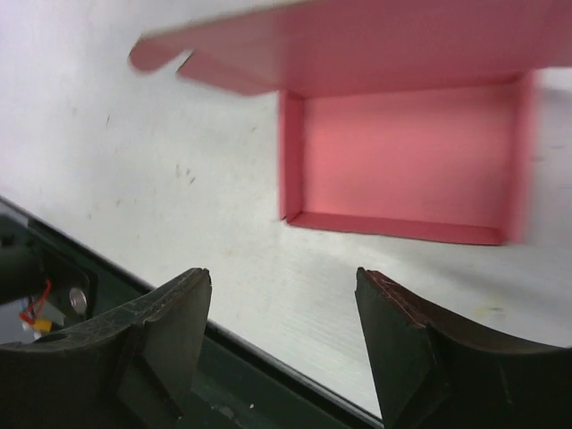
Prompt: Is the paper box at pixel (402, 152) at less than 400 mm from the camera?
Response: Yes.

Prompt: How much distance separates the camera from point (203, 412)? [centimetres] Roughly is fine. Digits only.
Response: 33

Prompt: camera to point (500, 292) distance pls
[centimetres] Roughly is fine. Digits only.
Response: 19

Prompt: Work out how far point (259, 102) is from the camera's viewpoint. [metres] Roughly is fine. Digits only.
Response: 0.24

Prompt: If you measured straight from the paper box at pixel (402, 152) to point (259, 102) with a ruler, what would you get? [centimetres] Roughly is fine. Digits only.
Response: 10

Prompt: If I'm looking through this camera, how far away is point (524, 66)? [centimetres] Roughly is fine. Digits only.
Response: 16

